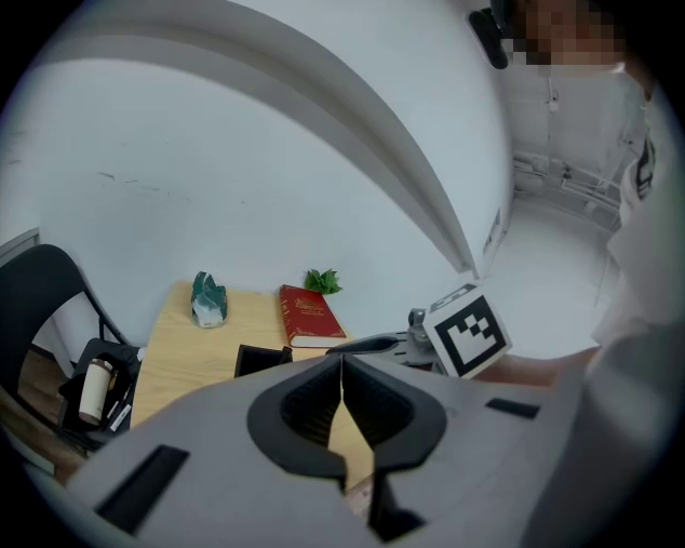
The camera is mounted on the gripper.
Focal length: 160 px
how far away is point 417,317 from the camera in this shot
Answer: 179 millimeters
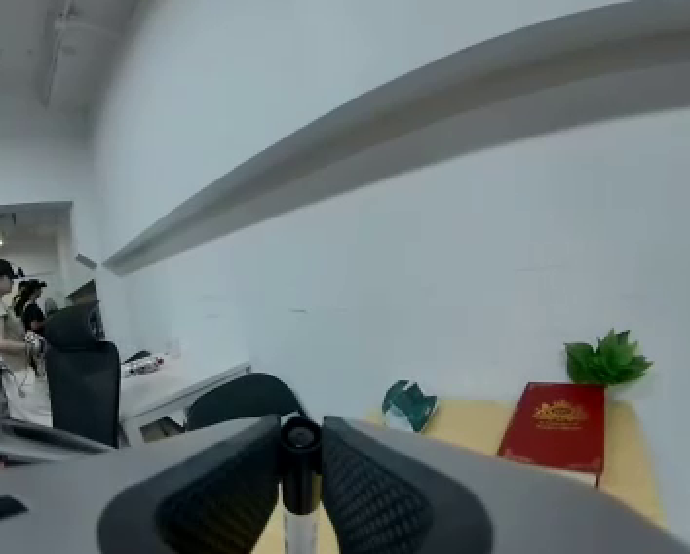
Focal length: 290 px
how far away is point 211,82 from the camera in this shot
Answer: 884 millimeters
